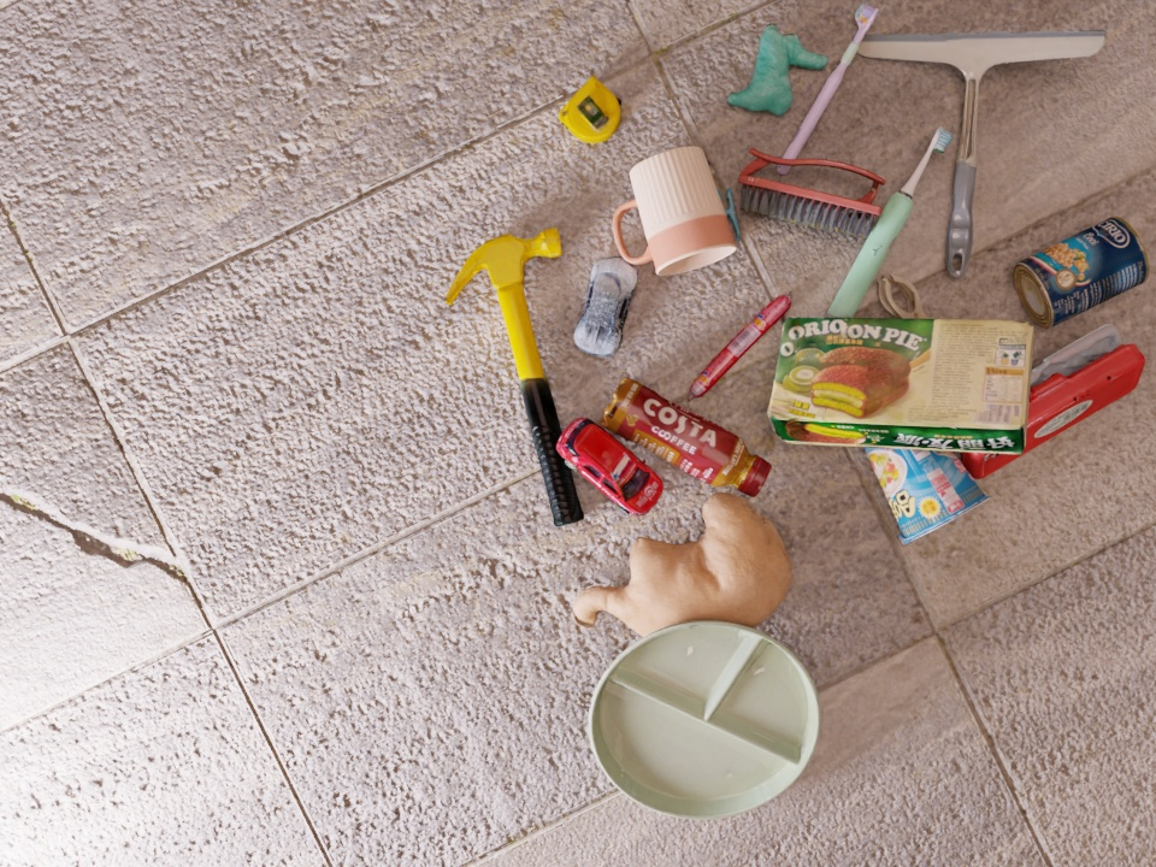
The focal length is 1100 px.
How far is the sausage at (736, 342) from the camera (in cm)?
113.6
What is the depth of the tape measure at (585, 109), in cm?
112.8
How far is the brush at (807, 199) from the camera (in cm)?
111.7
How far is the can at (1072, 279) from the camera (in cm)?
111.6
